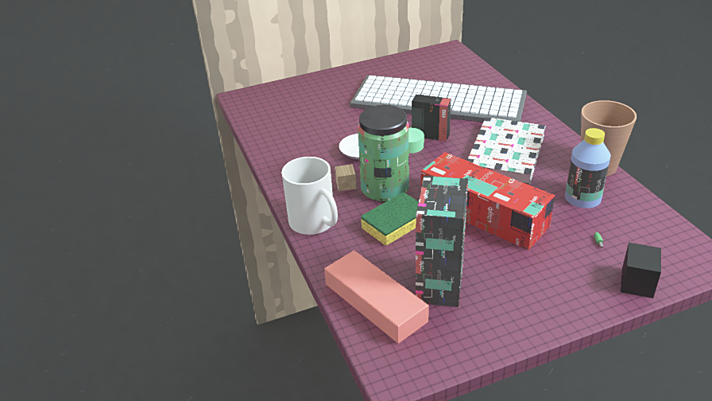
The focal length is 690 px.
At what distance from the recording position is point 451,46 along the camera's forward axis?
1.696 metres

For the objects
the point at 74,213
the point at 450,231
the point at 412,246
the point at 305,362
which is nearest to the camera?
the point at 450,231

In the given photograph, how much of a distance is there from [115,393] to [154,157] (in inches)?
45.32

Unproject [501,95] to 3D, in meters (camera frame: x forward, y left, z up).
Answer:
(1.458, -0.306, 0.221)

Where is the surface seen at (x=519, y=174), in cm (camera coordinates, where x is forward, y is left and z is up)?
(123.3, -29.2, 4.6)

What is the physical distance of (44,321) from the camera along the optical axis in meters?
2.075

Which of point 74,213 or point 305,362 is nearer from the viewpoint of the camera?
point 305,362

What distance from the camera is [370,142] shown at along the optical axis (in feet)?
3.744

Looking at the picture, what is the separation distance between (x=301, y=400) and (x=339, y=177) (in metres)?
0.815

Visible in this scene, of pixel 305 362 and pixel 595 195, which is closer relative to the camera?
pixel 595 195

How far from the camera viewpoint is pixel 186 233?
2.374 m

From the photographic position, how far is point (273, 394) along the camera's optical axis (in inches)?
71.84

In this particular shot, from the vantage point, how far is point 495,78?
5.104ft

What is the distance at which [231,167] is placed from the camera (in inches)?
66.42

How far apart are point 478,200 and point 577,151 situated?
0.186 meters

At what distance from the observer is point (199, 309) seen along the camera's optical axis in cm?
208.5

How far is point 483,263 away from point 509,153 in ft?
0.941

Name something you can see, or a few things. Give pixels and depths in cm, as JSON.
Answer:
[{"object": "box", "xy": [440, 239], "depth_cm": 93.5}, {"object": "sponge", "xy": [391, 219], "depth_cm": 113.3}, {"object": "book", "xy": [508, 148], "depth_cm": 129.1}, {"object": "block", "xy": [345, 177], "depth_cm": 123.1}]
